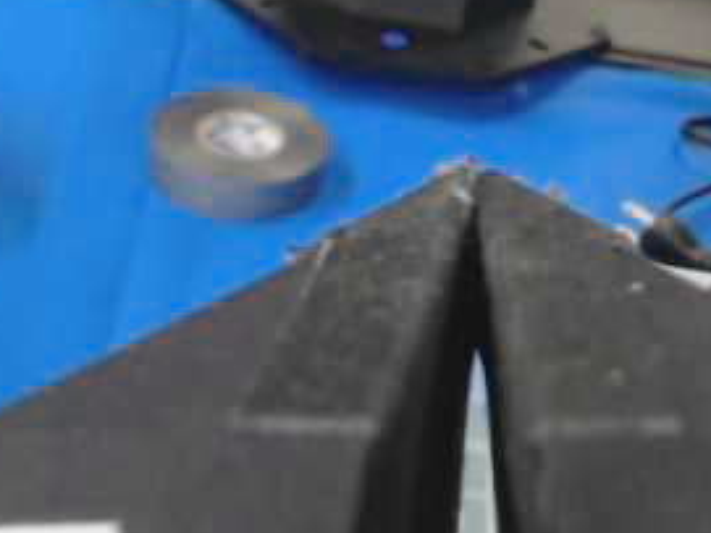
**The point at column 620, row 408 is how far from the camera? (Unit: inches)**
The camera is 3.6 in from the point at column 620, row 408.

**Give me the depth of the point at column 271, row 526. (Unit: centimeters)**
Roughly 8.4 cm.

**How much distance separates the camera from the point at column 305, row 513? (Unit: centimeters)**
It's 8.4 cm away.

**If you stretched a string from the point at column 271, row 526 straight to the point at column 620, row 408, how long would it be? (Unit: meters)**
It's about 0.021 m.

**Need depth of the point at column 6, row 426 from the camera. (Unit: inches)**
Roughly 3.8 in.

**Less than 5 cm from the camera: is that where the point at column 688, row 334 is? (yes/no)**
no

